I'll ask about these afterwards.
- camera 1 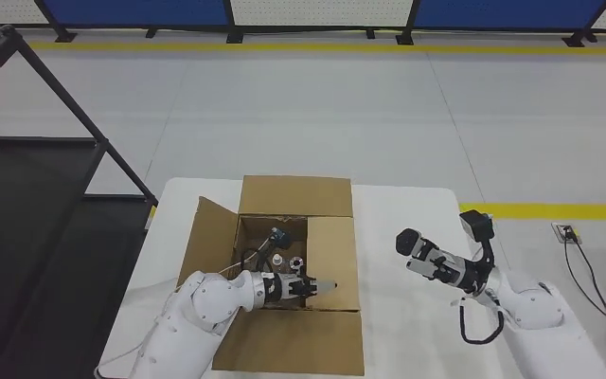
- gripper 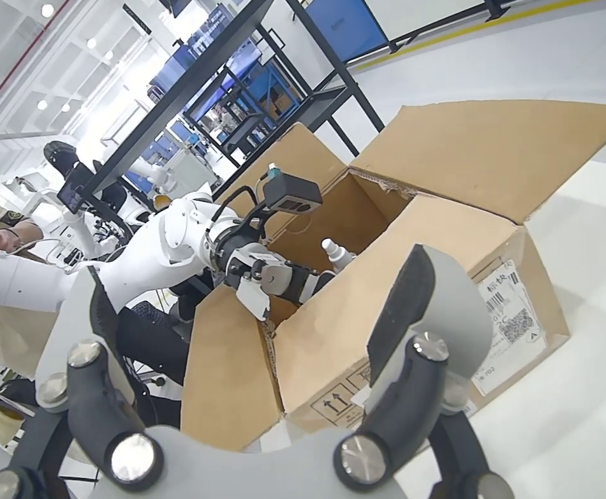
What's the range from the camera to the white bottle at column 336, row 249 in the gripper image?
419 mm

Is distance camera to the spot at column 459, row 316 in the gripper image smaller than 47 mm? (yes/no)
no

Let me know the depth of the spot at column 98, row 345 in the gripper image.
77 mm

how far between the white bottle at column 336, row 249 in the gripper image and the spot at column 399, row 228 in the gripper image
112 mm

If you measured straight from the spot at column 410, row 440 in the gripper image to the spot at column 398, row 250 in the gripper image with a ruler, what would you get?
247 mm

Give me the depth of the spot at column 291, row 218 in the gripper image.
515 mm

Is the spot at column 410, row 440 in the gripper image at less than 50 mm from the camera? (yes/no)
no

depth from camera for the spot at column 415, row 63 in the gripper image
2817 mm

